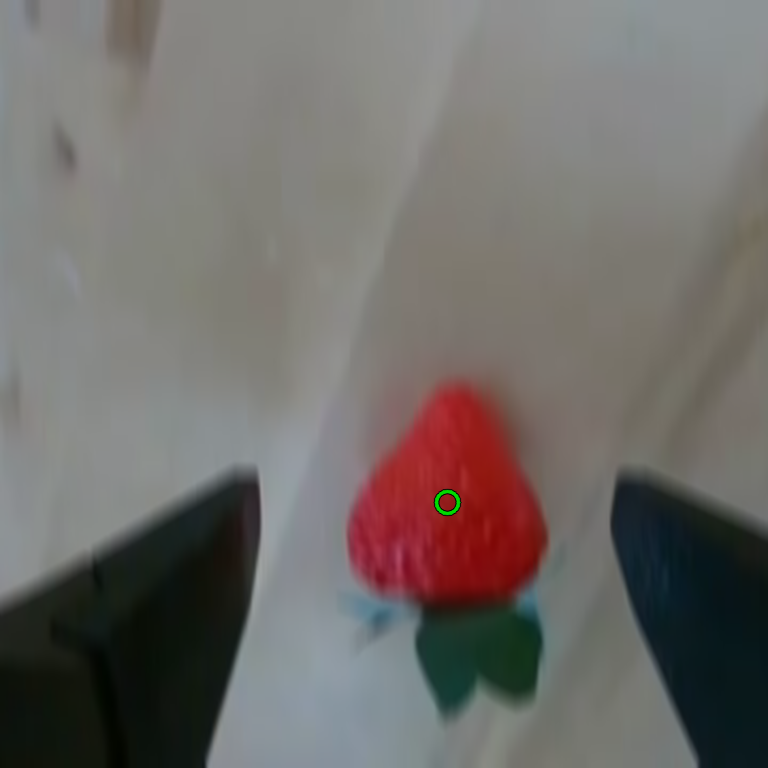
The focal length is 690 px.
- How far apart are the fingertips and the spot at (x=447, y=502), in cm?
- 1.0 cm
